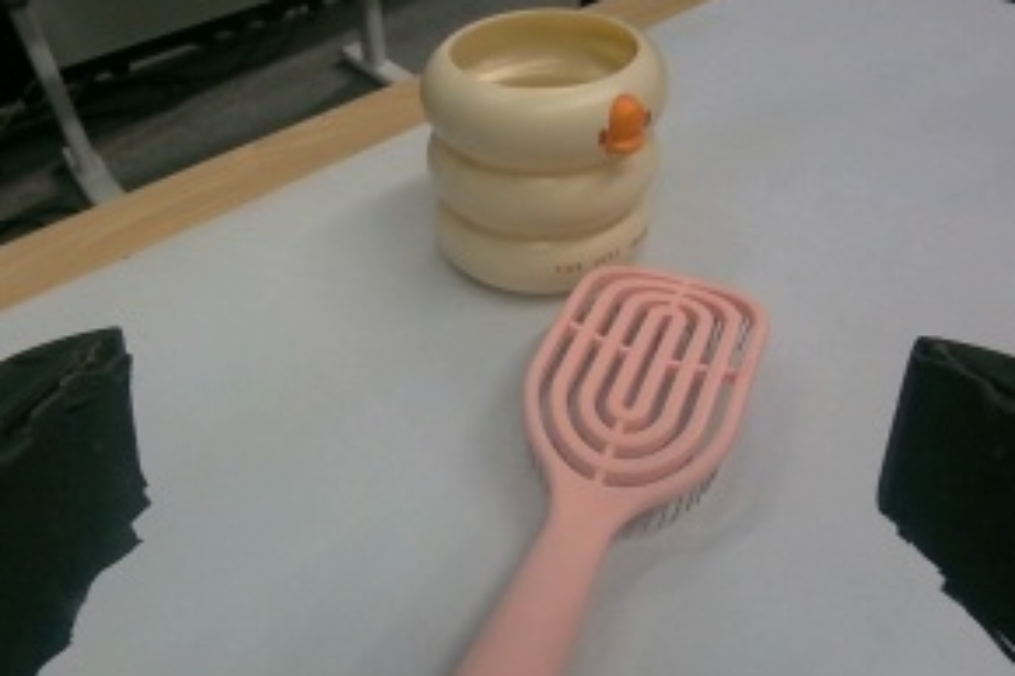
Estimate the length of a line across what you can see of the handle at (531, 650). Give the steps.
True size ≈ 2.3 cm
Opposite edges: (487, 624), (562, 669)
Size in the image = √((562 - 487)² + (669 - 624)²) = 87 px
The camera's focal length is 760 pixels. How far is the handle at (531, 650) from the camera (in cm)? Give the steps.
Distance = focal length × true size / size in the image = 760 × 2.3 / 87 = 20.1 cm
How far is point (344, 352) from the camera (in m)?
0.334
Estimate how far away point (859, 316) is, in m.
0.325
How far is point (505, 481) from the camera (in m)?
0.277
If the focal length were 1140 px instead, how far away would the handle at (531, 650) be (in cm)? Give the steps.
Distance = focal length × true size / size in the image = 1140 × 2.3 / 87 = 30.1 cm
